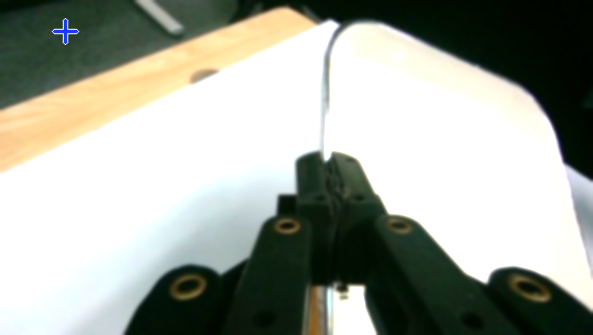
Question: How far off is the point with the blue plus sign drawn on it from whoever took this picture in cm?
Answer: 123.0 cm

